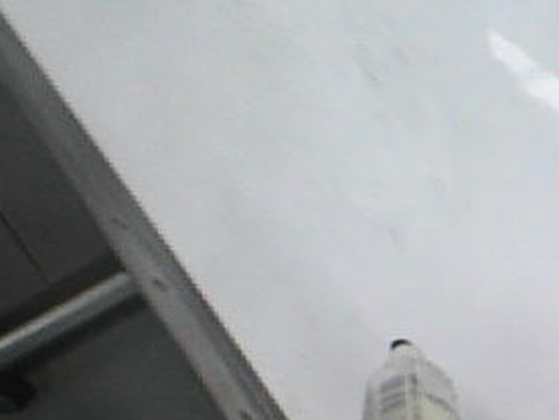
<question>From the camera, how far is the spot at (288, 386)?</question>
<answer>The depth is 0.309 meters.</answer>
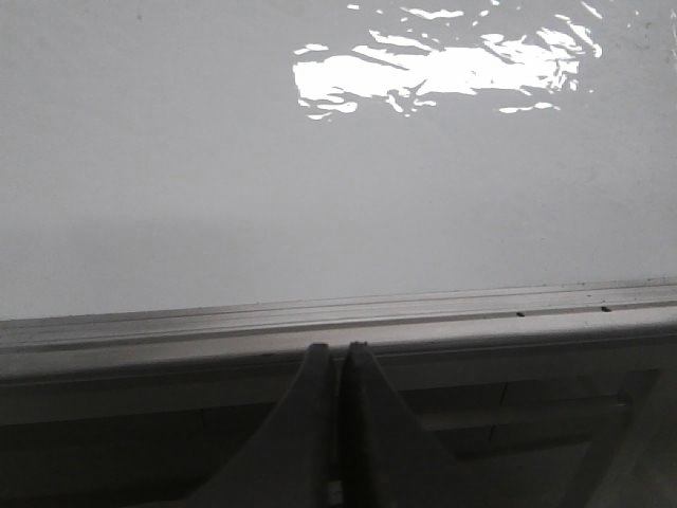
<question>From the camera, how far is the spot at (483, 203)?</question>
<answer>The depth is 0.205 meters.</answer>
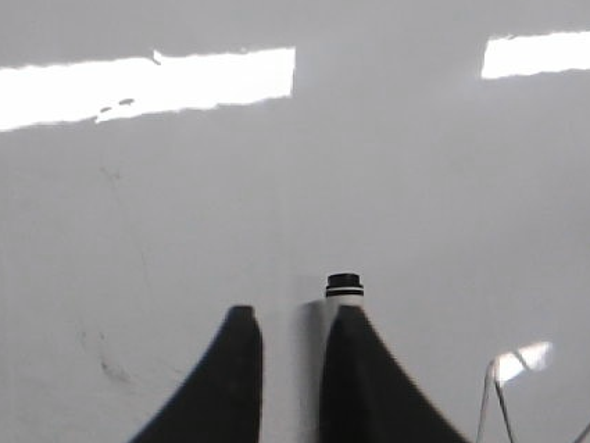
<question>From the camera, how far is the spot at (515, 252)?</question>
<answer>The depth is 0.330 meters.</answer>
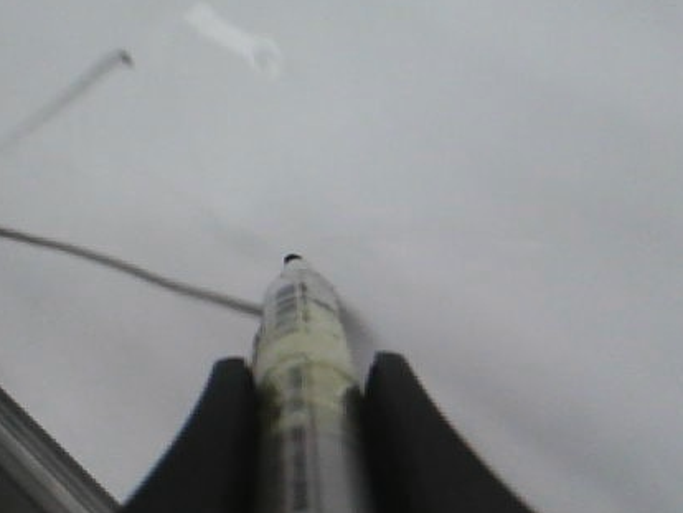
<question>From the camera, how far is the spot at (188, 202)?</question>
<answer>The depth is 0.228 meters.</answer>
